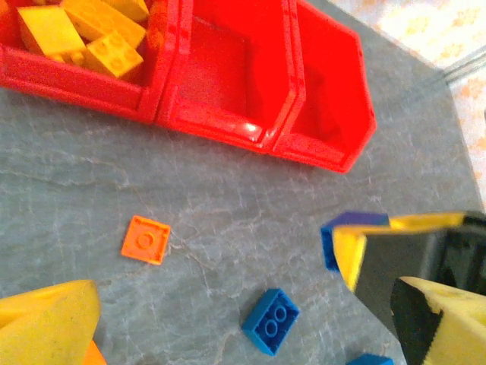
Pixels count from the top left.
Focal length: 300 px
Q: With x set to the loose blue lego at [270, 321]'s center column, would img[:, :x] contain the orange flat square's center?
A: Yes.
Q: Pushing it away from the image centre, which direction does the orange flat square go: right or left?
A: Left.
